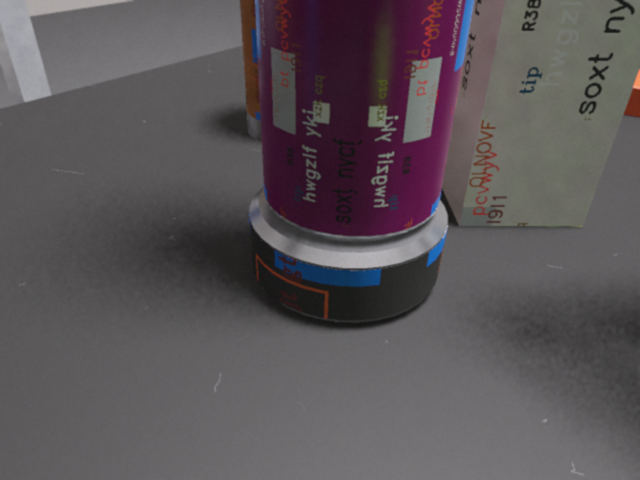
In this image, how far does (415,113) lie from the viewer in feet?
0.556

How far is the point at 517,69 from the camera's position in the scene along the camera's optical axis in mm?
227

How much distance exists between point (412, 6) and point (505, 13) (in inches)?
3.36

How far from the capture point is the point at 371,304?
20.2cm

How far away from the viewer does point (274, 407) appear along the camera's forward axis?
0.177 m

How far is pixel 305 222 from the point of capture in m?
0.195

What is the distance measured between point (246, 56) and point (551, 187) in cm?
20.0

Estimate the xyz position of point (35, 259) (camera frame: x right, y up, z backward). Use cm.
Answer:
(-13.2, -0.9, -24.3)

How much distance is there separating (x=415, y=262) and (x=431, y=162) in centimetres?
3.8

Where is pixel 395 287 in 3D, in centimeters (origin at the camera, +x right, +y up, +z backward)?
(2.9, -1.8, -20.1)

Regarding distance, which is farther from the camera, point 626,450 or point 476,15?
point 476,15

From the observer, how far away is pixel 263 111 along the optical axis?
0.190m

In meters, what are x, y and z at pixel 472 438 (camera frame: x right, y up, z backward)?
(0.049, -0.064, -0.169)

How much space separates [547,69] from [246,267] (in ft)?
0.523

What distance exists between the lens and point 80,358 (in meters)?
0.193

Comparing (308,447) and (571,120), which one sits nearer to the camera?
(308,447)

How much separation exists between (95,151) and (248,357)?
212 mm

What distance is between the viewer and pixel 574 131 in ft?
0.801

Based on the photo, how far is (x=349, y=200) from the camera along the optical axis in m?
0.183

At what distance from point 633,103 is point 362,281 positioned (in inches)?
13.09
